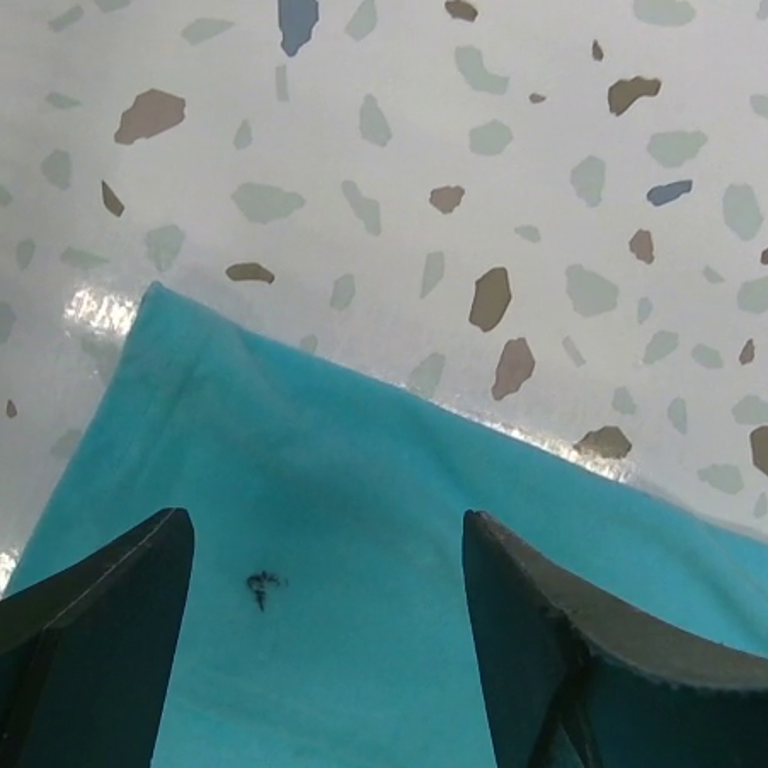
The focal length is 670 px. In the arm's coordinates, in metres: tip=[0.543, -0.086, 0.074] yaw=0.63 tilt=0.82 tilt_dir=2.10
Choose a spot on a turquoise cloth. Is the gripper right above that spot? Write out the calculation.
Turquoise cloth: pixel (326, 702)
Spot straight below the gripper: (312, 488)
Offset right in the picture: about 0.005 m
Offset up in the picture: about -0.068 m
Picture right, in the arm's axes = (cos(yaw), sin(yaw)) = (cos(0.63), sin(0.63)) = (0.808, 0.589)
Picture up, in the arm's axes = (-sin(yaw), cos(yaw)) = (-0.589, 0.808)
Move = offset right * picture right + offset up * picture up = 0.005 * (0.808, 0.589) + (-0.068) * (-0.589, 0.808) = (0.044, -0.052) m
New position = tip + move = (0.543, -0.086) + (0.044, -0.052) = (0.587, -0.138) m
Length of the move = sqrt(0.044^2 + (-0.052)^2) = 0.068 m
Lined up (within 0.02 m)? 0.068 >= 0.02, so no
